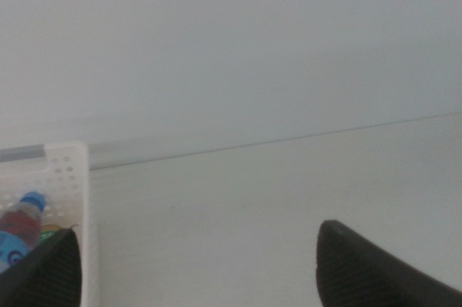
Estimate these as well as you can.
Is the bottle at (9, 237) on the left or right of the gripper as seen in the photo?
left

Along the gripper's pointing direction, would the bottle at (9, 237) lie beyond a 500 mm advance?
no

